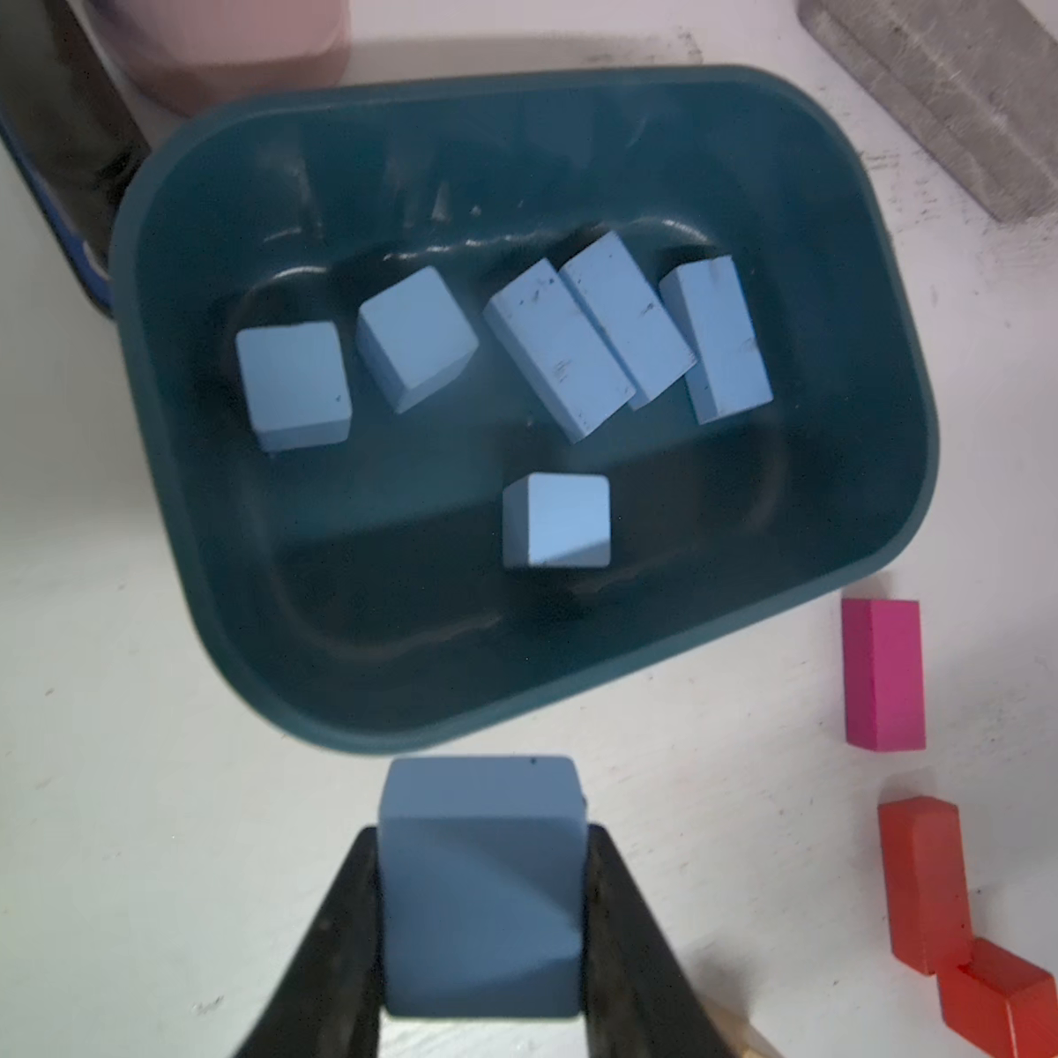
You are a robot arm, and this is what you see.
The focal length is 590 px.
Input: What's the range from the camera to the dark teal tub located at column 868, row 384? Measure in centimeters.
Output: It's about 22.6 centimeters away.
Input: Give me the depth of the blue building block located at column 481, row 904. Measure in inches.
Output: The depth is 3.3 inches.
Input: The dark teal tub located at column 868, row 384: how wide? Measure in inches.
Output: It measures about 6.5 inches.
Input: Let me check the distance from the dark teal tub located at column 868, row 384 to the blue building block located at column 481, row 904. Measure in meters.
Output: Around 0.226 meters, point to point.
